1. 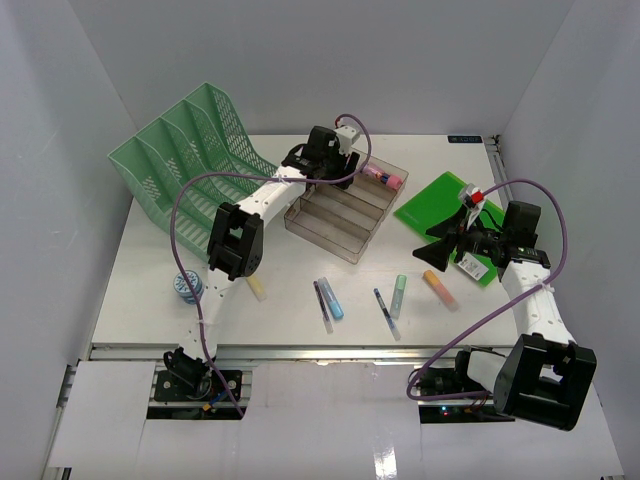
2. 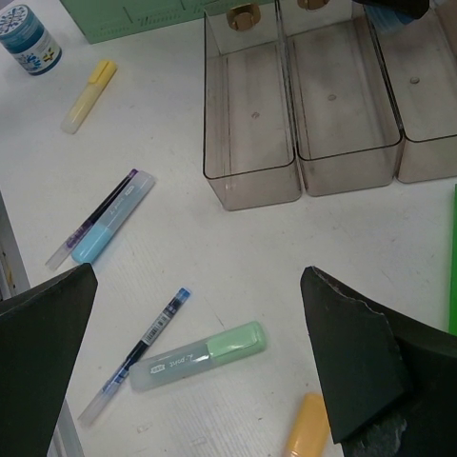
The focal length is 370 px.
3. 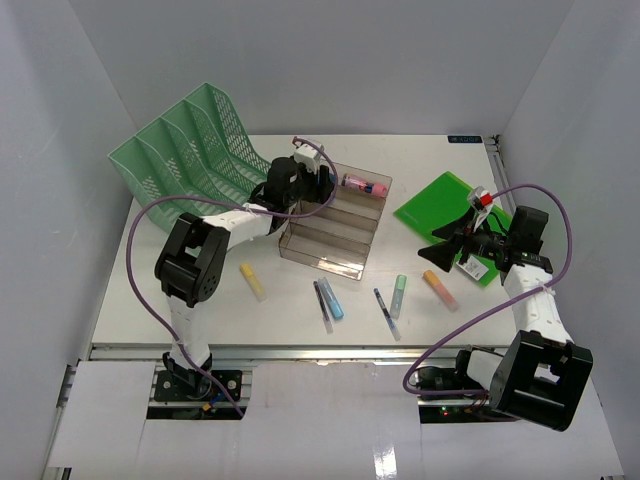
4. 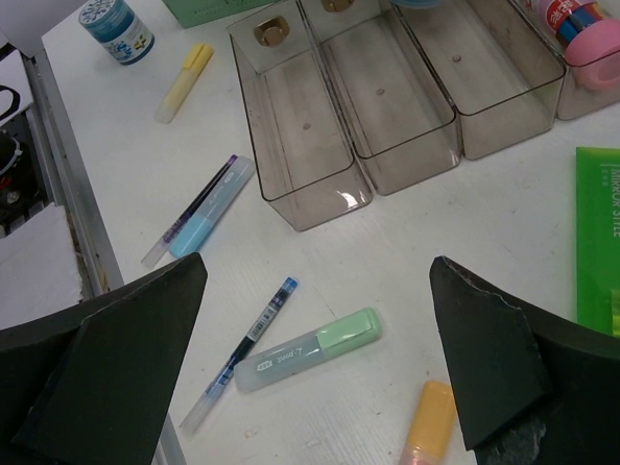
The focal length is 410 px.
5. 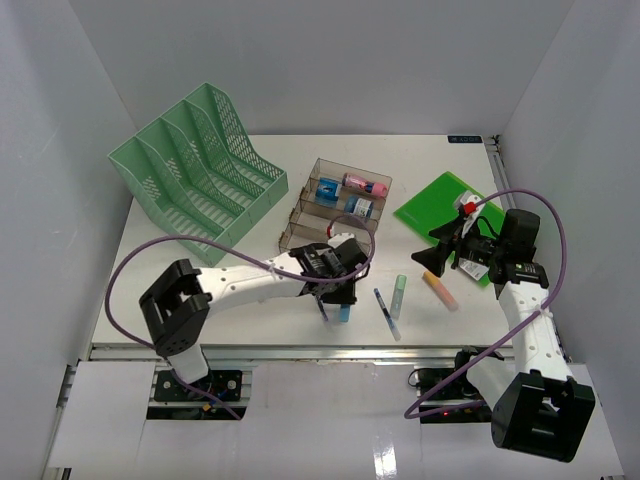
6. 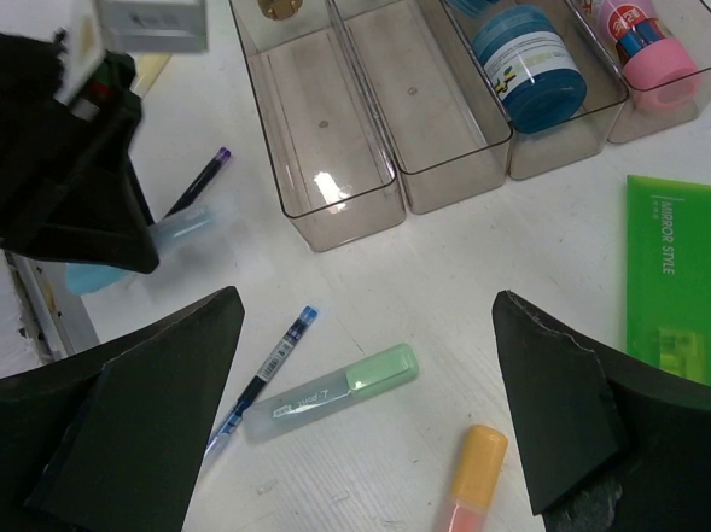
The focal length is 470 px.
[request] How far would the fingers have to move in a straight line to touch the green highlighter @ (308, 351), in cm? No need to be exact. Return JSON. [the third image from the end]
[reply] {"estimate_cm": 17}
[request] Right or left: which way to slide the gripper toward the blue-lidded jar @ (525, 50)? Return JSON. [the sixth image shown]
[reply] {"estimate": "right"}
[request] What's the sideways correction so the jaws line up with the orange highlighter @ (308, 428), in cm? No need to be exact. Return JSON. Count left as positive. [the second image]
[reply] {"left_cm": -7}
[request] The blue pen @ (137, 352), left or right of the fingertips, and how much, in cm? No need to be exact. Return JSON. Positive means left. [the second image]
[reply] {"left_cm": 6}
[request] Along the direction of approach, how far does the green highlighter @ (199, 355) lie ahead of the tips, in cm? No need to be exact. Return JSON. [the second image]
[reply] {"estimate_cm": 3}
